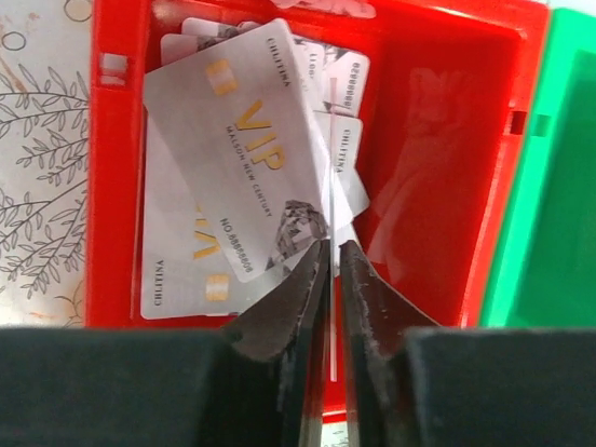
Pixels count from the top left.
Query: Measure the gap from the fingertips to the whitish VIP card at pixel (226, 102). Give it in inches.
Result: 2.6 in
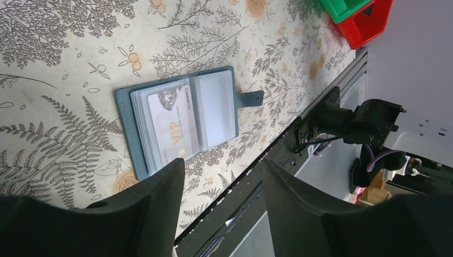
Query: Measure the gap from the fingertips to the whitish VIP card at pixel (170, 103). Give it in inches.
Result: 5.0 in
